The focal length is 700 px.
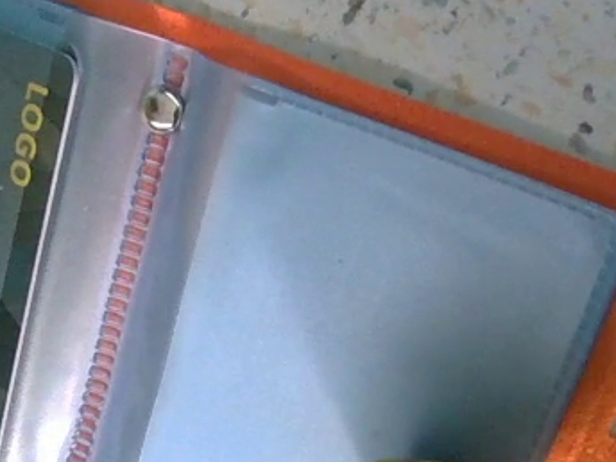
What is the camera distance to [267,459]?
103 millimetres

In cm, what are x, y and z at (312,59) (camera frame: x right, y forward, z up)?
(0.1, 9.9, 2.4)

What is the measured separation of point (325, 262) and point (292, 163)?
0.047 ft

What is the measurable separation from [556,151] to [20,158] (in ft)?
0.253

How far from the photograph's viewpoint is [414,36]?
0.299 feet

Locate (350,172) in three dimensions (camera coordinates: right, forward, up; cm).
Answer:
(0.6, 9.3, 0.8)

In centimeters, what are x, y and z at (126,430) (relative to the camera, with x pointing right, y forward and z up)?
(-2.8, 11.5, -3.2)

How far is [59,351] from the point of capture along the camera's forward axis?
0.378ft

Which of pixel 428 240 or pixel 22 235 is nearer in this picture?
pixel 428 240

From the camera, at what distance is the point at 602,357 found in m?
0.081

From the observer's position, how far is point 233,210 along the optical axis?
4.02 inches

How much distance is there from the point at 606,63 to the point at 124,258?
0.074 m

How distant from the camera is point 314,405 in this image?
0.324 ft

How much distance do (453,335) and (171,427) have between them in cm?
4.8

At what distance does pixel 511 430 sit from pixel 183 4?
78mm

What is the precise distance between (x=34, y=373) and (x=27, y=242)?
0.021 m

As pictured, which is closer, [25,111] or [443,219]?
[443,219]

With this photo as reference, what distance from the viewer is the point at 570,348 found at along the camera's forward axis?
82 millimetres

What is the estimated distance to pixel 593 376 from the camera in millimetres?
81

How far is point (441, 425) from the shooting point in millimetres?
90

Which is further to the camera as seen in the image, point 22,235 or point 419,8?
point 22,235
